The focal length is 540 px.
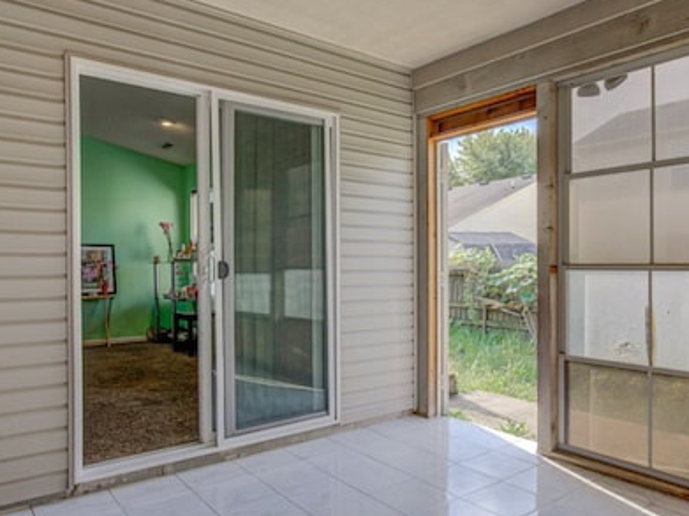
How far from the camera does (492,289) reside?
6.70 m

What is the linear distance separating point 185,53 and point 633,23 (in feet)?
7.99

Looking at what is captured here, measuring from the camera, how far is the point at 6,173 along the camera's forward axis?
8.77 feet

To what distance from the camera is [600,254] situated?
292cm

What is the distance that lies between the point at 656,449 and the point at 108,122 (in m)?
6.07

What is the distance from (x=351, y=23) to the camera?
3.39 m

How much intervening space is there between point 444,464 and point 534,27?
2661mm

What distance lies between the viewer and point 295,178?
3.62m

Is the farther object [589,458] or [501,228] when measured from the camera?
[501,228]

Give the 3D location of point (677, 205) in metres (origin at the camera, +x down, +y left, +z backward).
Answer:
(-0.27, -1.69, -2.59)

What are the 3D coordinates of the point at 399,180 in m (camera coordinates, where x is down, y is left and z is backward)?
(-0.59, -0.43, -4.11)

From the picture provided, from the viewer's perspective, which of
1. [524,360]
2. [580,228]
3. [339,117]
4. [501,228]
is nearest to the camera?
[580,228]

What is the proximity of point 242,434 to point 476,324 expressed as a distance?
13.2 ft

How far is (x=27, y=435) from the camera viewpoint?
2692 mm

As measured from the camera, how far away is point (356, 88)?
388 centimetres

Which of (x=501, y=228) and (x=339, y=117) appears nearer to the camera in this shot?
(x=339, y=117)

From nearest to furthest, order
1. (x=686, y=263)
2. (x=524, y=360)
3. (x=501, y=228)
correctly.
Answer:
(x=686, y=263) → (x=524, y=360) → (x=501, y=228)

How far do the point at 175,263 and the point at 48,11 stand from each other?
4.80 meters

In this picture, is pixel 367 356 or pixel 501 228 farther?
pixel 501 228

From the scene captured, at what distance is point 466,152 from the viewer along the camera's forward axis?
39.1 ft

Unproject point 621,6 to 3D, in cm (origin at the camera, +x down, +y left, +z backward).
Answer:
(-134, -147, -276)

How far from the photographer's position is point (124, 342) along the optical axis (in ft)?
24.3

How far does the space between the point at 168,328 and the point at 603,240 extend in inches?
246
